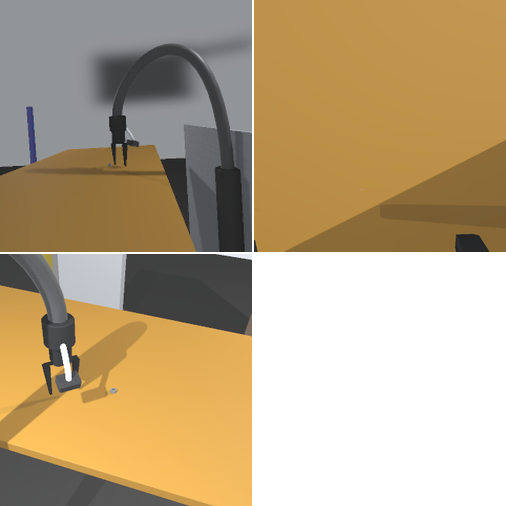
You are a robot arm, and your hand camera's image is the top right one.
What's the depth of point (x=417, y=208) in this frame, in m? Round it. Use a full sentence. From the lens, point (x=417, y=208) is about 0.12 m away.
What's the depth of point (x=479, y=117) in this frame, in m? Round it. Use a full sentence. From the lens, point (x=479, y=117) is about 0.10 m away.
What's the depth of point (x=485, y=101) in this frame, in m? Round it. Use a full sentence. From the lens, point (x=485, y=101) is about 0.10 m away.
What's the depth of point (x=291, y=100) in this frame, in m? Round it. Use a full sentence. From the lens, point (x=291, y=100) is about 0.10 m away.
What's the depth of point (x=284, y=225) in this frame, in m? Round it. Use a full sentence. From the lens, point (x=284, y=225) is about 0.12 m away.
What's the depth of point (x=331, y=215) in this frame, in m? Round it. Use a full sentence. From the lens, point (x=331, y=215) is about 0.12 m away.
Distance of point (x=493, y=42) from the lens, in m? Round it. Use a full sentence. Measured from the camera, point (x=493, y=42) is 0.10 m away.
